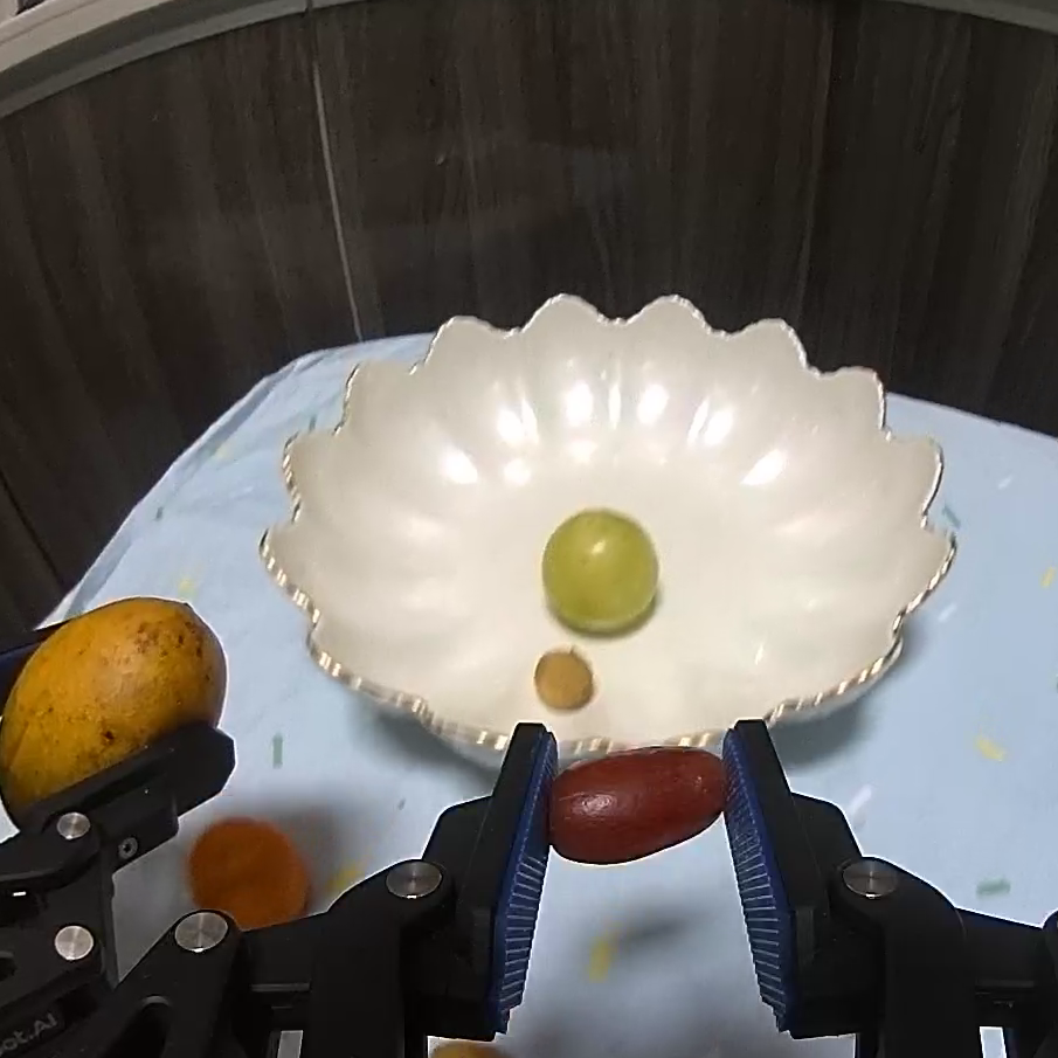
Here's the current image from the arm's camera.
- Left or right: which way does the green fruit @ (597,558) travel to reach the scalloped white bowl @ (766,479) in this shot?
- right
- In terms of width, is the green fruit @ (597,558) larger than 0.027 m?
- yep
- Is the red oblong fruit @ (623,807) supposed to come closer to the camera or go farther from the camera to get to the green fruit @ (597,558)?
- farther
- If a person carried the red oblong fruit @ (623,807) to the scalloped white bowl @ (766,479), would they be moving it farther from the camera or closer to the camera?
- farther
